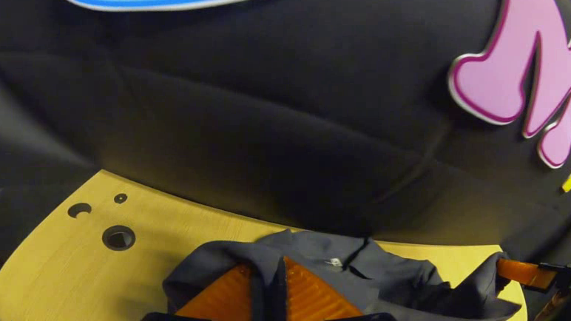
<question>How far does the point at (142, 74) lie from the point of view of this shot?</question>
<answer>Somewhere near 6.9in.</answer>
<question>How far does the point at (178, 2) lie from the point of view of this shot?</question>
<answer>Somewhere near 4.7in.</answer>
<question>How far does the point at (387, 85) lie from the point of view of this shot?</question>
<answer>Somewhere near 6.7in.</answer>
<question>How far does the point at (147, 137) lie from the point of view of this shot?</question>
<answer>Somewhere near 9.5in.</answer>
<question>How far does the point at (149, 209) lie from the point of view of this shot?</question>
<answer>Somewhere near 13.6in.</answer>
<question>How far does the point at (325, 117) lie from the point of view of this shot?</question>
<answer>Somewhere near 7.8in.</answer>
